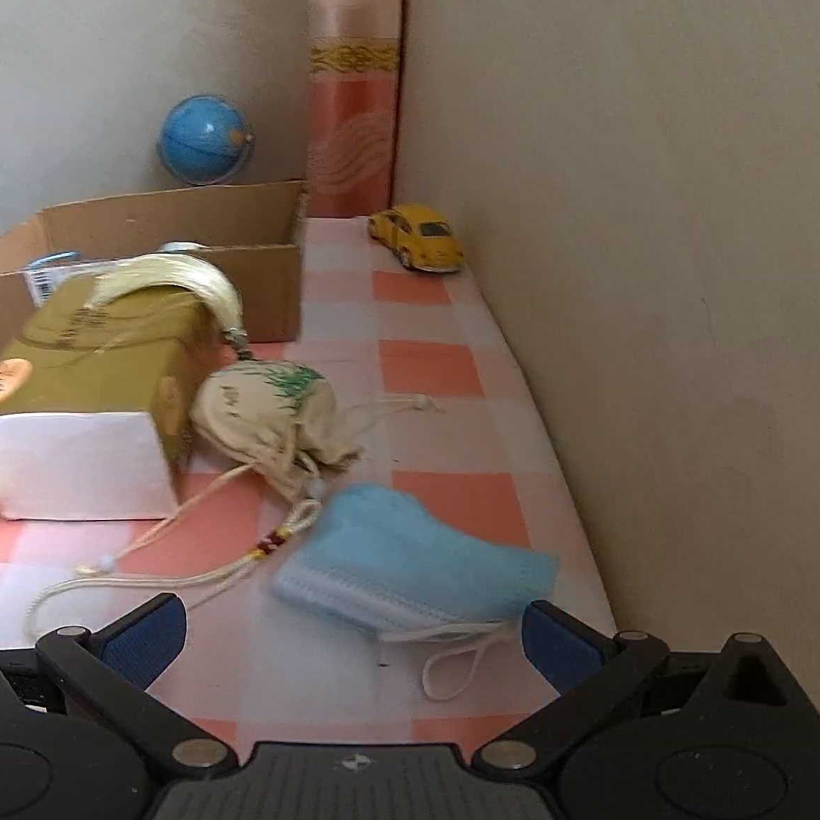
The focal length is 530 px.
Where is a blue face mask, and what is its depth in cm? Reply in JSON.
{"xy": [379, 564], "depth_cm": 16.3}
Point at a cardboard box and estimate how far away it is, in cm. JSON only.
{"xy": [79, 421], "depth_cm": 16.9}
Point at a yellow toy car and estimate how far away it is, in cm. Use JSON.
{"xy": [414, 231], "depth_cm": 37.9}
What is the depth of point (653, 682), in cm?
7.2
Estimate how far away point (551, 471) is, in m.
0.239
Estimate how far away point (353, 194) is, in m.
0.809
